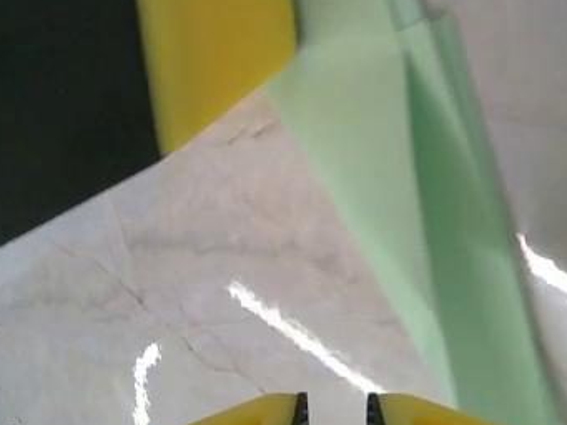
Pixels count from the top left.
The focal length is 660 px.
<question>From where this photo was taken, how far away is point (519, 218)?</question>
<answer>The photo places point (519, 218) at a depth of 11.0 centimetres.</answer>
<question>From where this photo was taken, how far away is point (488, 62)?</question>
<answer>The photo places point (488, 62) at a depth of 10.5 centimetres.</answer>
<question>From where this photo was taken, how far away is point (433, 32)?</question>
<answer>The photo places point (433, 32) at a depth of 11.0 centimetres.</answer>
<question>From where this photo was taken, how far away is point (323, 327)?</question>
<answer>The photo places point (323, 327) at a depth of 15.1 centimetres.</answer>
